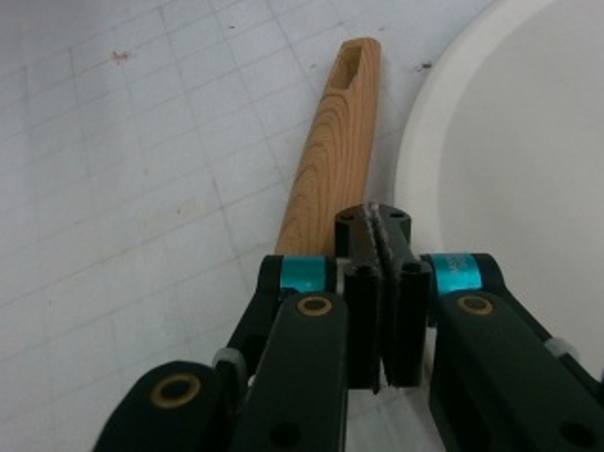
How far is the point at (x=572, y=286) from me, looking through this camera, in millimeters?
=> 100 millimeters.
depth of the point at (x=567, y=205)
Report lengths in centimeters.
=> 10.8 centimeters.
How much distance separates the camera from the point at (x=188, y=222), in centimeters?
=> 14.8 centimeters.
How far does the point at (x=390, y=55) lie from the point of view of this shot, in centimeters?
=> 15.6 centimeters.
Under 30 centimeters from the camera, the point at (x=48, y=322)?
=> Yes.
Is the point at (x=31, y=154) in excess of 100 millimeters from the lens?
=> Yes.
